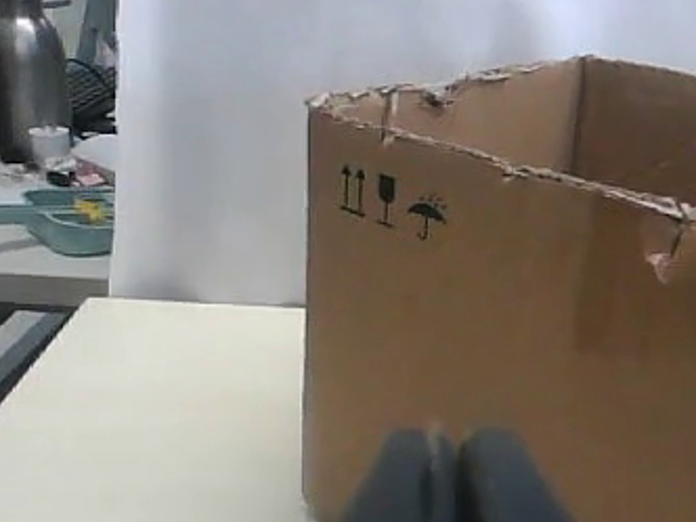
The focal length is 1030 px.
1. Say the depth of the point at (198, 294). Give it in centimeters. Return JSON.
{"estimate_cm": 73.7}
2. How far away from the viewer does the point at (284, 237) sit, in centimeters? Return JSON.
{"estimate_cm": 71.0}
3. I'm trying to figure out how much farther back the point at (416, 110) is than the point at (692, 277). Any idea, in centimeters? Return JSON.
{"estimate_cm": 16.3}
4. How far away from the viewer does the point at (510, 374) sit, in centimeters? Return JSON.
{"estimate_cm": 37.4}
